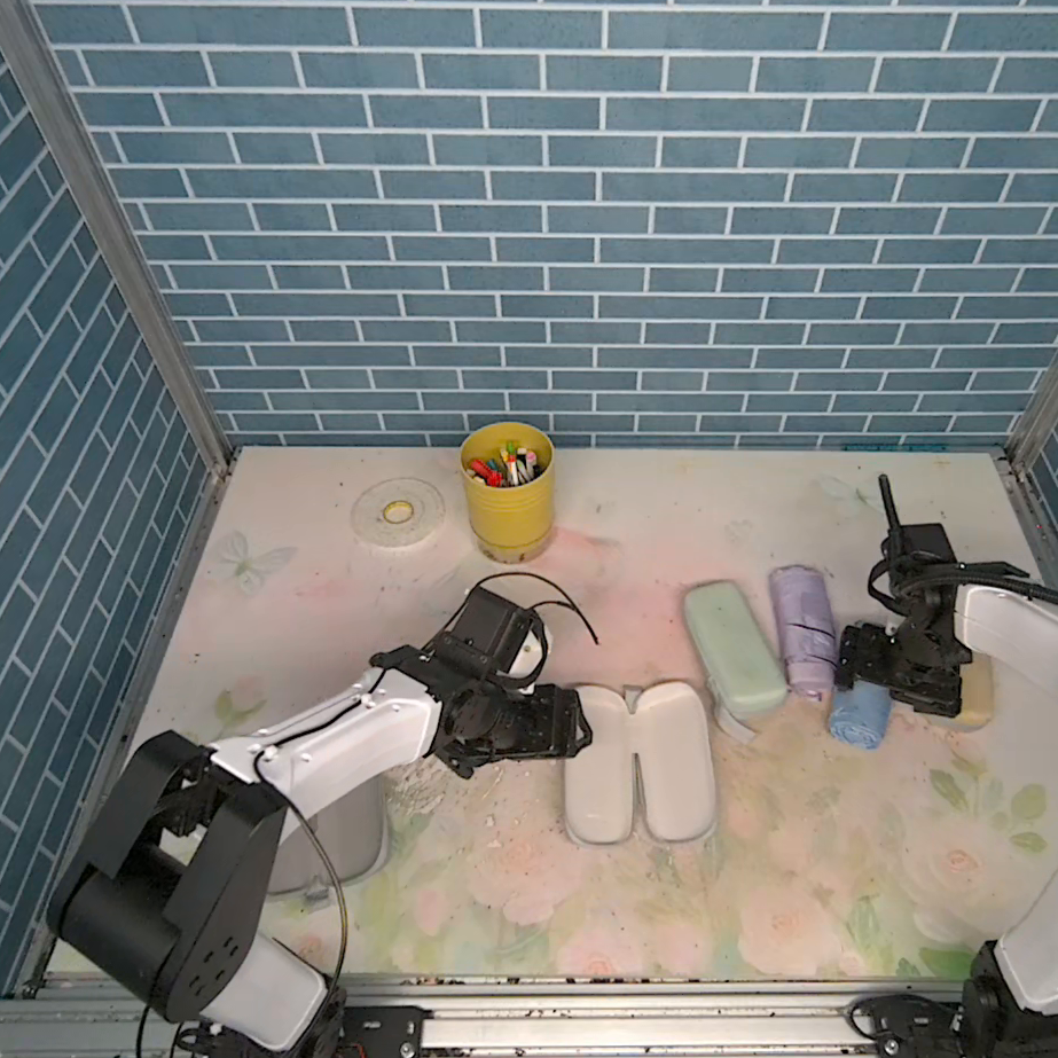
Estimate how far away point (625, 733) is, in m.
0.946
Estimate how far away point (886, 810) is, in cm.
90.3
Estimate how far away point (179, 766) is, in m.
0.467
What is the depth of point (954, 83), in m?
0.872
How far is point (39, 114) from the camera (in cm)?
86.3
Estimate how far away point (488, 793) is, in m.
0.910
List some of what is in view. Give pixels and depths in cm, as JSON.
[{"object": "yellow pen cup", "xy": [509, 465], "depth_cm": 101.5}, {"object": "clear tape roll", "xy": [400, 511], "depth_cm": 115.8}, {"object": "aluminium front rail", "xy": [504, 1051], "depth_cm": 76.6}]
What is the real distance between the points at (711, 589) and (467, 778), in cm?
37.0
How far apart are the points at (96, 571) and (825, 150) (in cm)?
95.1
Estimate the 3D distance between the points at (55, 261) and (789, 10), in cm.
79.7
